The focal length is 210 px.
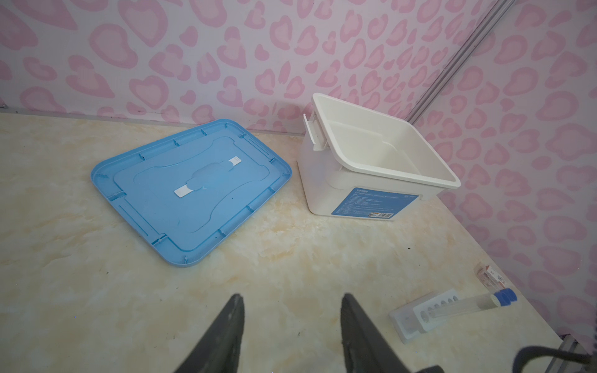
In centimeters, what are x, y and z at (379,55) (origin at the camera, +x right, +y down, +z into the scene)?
(26.4, -36.1, 61.7)

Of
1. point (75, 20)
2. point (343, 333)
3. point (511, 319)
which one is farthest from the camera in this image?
point (511, 319)

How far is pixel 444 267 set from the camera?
532 millimetres

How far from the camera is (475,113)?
0.701 m

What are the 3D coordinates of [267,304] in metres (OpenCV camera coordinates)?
(-0.036, 0.176, 0.331)

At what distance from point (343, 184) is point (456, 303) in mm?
248

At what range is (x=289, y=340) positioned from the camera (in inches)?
12.27

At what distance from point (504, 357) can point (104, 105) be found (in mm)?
982

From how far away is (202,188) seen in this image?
1.365ft

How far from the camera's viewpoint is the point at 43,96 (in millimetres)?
408

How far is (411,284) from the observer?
1.510 ft

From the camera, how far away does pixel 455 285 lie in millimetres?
506

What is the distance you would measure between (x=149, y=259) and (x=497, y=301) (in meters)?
0.494

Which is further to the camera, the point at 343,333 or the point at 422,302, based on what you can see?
the point at 422,302

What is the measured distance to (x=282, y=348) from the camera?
0.990 feet

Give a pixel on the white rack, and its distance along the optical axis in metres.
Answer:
[420, 318], 0.356 metres

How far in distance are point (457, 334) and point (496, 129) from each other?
59.6 cm

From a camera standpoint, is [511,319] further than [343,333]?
Yes
